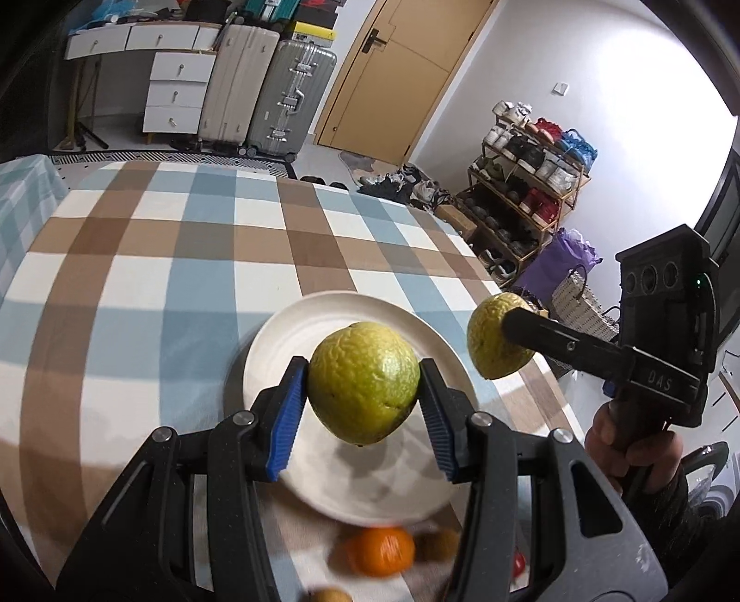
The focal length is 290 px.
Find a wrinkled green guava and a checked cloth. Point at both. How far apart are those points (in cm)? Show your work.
Wrinkled green guava: at (364, 382), depth ≈ 10.9 cm
Checked cloth: at (162, 278), depth ≈ 24.3 cm
Gap across the image ≈ 21.5 cm
Depth gap = 24.3 − 10.9 = 13.4 cm
Straight-line distance = √(gap across the image² + depth gap²) = √(21.5² + 13.4²) = 25.3 cm
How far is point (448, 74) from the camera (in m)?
2.055
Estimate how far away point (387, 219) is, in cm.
54.5
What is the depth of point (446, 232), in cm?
63.0
